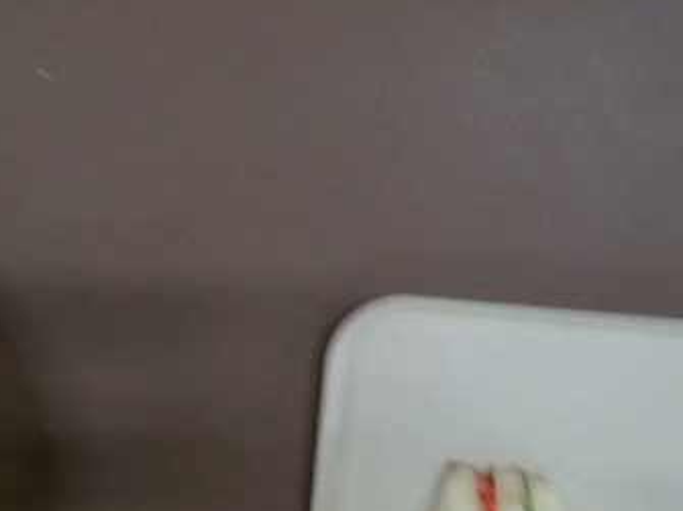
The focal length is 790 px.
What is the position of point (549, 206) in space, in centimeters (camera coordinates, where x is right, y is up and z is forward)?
(8.8, 2.0, 35.6)

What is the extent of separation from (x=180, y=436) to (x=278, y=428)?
0.155ft

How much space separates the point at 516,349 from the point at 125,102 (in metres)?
0.205

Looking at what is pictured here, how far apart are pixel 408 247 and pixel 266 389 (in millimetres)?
92

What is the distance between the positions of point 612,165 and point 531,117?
4.0cm

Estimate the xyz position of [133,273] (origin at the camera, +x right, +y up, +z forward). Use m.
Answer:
(-0.096, -0.008, 0.358)

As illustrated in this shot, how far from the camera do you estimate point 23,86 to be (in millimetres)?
351

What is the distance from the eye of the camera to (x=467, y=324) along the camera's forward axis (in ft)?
1.173

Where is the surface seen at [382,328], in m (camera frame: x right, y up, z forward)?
(0.018, -0.033, 0.356)

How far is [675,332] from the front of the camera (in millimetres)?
359

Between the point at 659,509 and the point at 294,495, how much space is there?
167 millimetres

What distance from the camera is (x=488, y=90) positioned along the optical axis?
35.2 centimetres

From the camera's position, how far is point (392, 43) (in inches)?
13.79

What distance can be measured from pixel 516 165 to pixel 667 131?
0.203 ft

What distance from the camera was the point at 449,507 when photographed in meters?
0.360

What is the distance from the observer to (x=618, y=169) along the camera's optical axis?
35.4cm

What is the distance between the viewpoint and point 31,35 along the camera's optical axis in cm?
34.9

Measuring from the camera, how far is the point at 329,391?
1.166 ft
